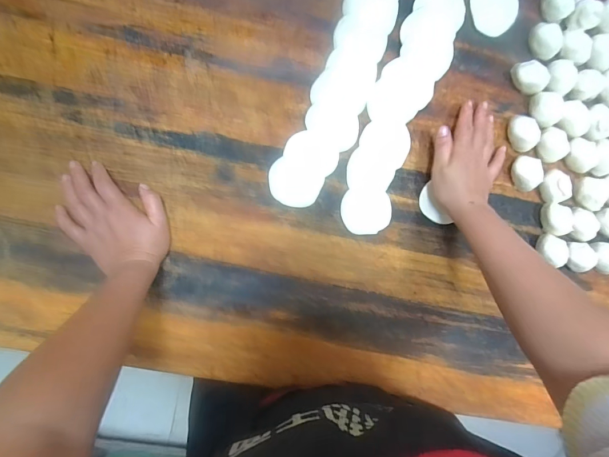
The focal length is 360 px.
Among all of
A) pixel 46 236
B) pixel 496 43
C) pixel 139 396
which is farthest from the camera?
pixel 139 396

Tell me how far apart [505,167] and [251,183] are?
1.188 ft

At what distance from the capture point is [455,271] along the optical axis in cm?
51.7

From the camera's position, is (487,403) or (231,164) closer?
(231,164)

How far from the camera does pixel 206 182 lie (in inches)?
18.66

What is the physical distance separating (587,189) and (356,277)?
353 millimetres

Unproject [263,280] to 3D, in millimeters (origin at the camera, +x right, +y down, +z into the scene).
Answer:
(-54, 69, 489)

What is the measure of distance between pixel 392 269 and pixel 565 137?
0.298m

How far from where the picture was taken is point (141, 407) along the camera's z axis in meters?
1.346

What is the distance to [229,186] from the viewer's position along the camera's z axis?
0.477 metres

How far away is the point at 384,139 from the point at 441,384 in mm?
357

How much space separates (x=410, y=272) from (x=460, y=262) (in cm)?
7.5

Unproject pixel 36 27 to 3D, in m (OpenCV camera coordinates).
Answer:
(-0.322, -0.241, 0.448)

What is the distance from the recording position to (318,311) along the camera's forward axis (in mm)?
497

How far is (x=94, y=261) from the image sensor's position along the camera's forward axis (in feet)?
1.452

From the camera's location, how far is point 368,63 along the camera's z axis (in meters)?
0.477

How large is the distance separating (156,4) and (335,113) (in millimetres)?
259

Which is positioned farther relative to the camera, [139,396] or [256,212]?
[139,396]

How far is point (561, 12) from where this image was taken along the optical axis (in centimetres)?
49.5

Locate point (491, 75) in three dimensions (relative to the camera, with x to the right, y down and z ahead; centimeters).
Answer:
(26.3, -21.5, 50.6)

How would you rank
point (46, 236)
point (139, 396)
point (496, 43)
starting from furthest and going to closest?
1. point (139, 396)
2. point (496, 43)
3. point (46, 236)

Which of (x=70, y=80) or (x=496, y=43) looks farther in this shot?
(x=496, y=43)

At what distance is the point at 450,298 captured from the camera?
20.43 inches
